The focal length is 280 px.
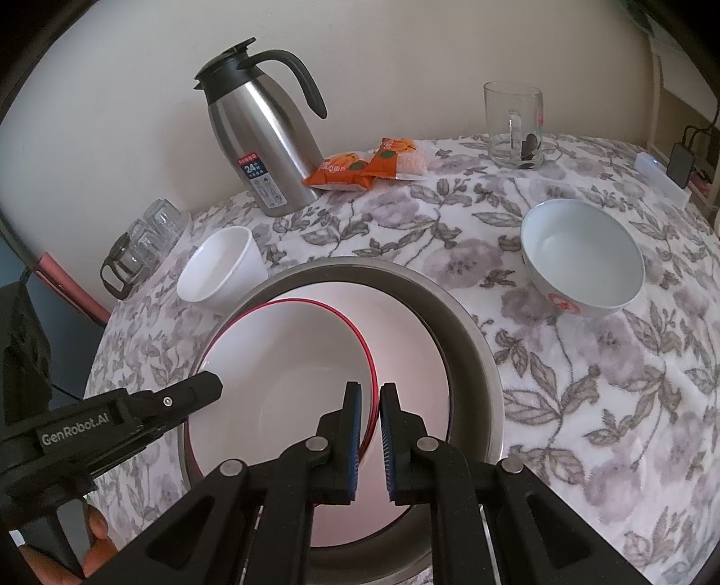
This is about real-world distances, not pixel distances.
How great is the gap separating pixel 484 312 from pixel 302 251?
0.733ft

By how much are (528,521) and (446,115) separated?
0.534 m

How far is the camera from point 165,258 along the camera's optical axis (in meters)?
0.470

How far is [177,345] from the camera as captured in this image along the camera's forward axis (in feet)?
1.057

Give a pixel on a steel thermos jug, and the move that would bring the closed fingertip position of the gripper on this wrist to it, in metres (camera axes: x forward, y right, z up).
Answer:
(266, 140), offset (0.163, -0.131, 0.269)

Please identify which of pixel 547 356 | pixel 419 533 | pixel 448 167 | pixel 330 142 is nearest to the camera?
pixel 419 533

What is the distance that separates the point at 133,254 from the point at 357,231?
21.24 inches

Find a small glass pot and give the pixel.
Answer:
(130, 263)

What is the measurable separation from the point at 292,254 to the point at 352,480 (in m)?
0.305

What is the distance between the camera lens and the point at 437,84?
0.330m

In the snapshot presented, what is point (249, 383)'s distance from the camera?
6.47 inches

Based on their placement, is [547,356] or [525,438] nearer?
[525,438]

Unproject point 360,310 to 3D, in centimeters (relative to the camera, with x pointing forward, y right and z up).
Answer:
(18.6, -0.3, 0.5)

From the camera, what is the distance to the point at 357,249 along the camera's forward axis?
301 millimetres

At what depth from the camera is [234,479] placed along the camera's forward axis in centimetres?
6.0

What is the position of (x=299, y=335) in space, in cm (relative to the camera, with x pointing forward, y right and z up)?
(15.9, -3.9, -1.1)

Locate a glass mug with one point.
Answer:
(515, 126)

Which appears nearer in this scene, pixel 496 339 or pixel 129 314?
pixel 496 339

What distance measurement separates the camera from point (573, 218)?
0.185 m

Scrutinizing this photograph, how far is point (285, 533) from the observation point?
0.045 meters
